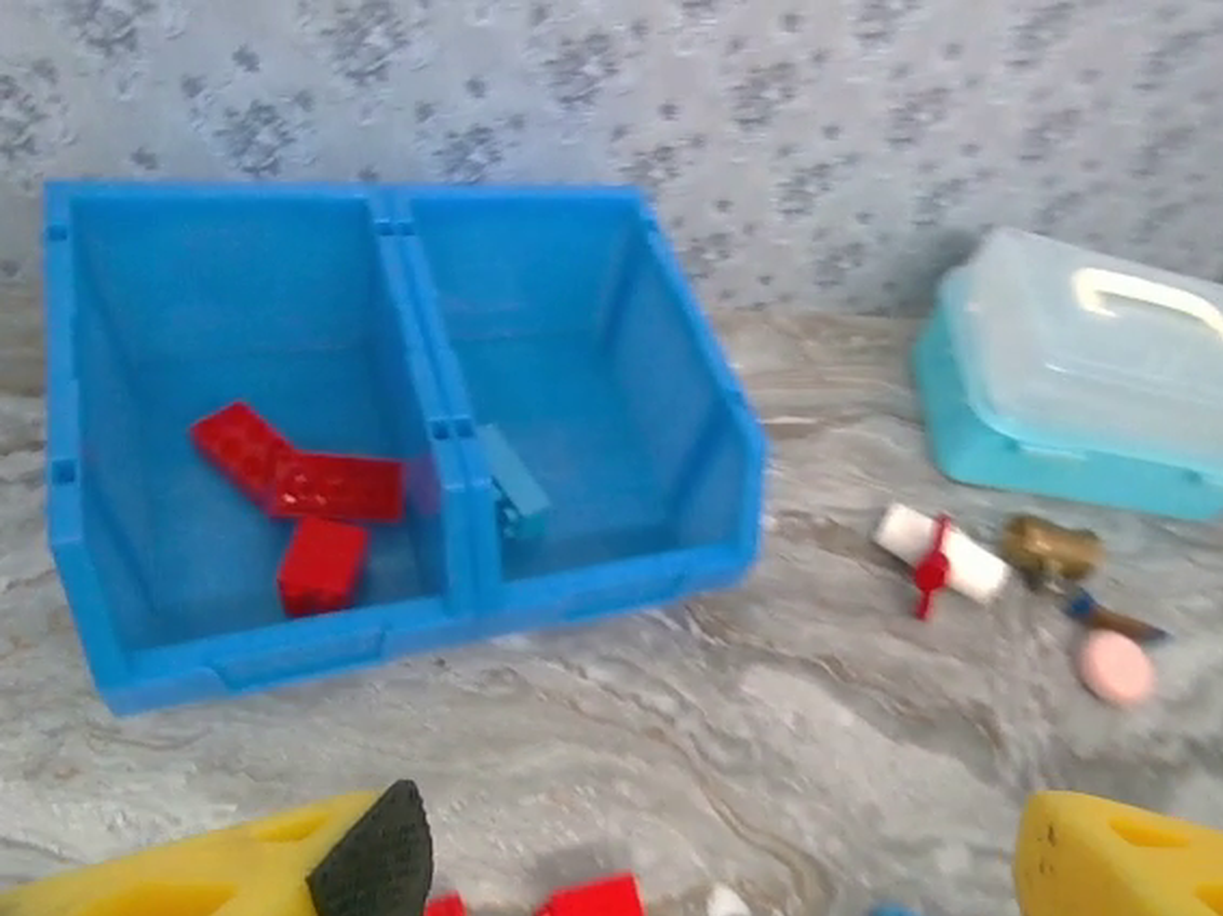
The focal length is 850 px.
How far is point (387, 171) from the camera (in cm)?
50.6
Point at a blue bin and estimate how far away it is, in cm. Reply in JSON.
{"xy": [616, 580], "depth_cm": 43.0}
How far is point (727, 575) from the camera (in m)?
0.464
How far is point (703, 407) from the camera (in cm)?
47.2
